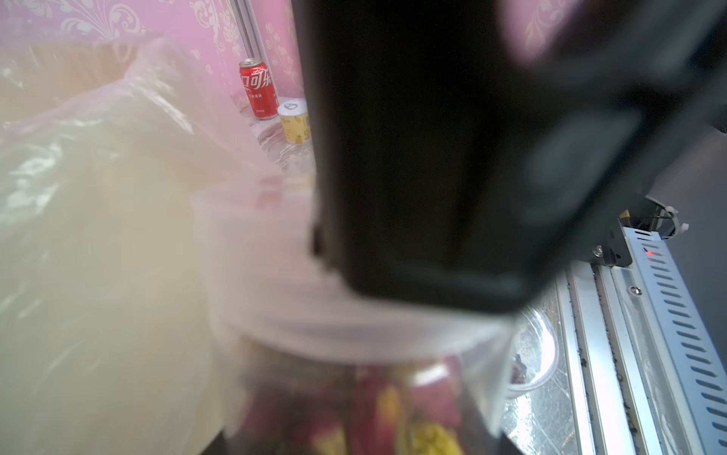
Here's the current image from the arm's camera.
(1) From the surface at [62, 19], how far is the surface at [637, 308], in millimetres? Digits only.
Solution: 867
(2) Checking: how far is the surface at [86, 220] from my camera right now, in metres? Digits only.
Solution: 0.072
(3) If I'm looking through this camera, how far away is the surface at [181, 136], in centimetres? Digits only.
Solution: 8.8
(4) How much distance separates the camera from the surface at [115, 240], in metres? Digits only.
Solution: 0.078
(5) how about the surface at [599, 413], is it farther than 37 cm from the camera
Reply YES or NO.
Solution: NO.
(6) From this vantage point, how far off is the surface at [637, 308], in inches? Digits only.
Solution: 11.3
